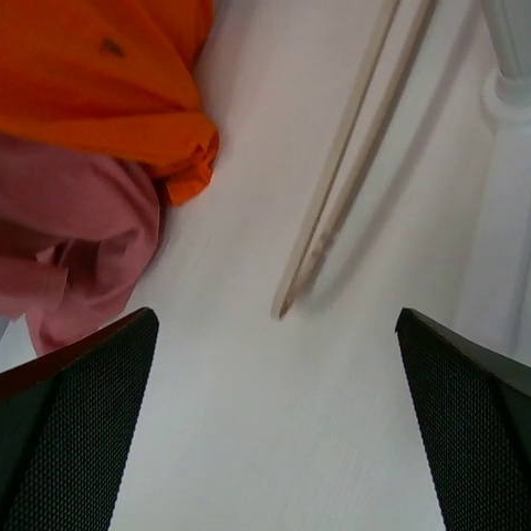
Prompt: Does the end effector need a leftward or rightward shift to align with the orange t-shirt seen at x=66, y=76?
Response: Left

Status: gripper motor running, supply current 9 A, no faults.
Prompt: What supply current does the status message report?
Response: The reported supply current is 9 A.

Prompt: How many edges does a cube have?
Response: Twelve edges

Prompt: 30cm forward along the gripper axis — would that still leave it short of the orange t-shirt seen at x=66, y=76?
Response: No

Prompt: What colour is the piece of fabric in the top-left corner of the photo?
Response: Bright orange

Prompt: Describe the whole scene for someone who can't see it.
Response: Two dark, textured gripper fingers reach in from the bottom corners over a pale surface. Crumpled orange and dusty-pink fabrics lie at the left, while a pair of thin, light-brown strips runs down from the top. A white post-like object stands along the right side.

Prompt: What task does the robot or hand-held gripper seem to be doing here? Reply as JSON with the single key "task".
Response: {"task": "handling pieces of cloth"}

